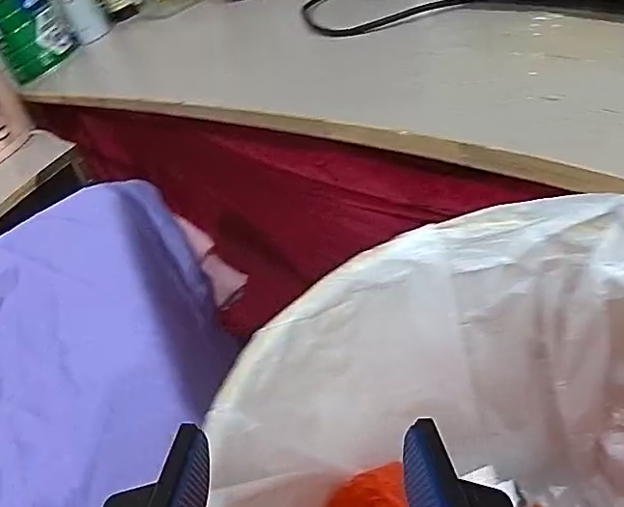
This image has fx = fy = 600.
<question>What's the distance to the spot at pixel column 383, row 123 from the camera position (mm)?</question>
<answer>391 mm</answer>
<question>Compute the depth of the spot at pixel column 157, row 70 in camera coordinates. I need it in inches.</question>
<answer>26.3 in</answer>
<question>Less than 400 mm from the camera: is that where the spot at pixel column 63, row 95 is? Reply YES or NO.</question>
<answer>NO</answer>
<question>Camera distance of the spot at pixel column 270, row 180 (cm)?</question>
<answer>67.8 cm</answer>
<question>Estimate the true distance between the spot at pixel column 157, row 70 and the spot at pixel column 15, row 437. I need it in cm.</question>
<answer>47.3 cm</answer>
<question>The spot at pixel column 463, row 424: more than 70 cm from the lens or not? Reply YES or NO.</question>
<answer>NO</answer>
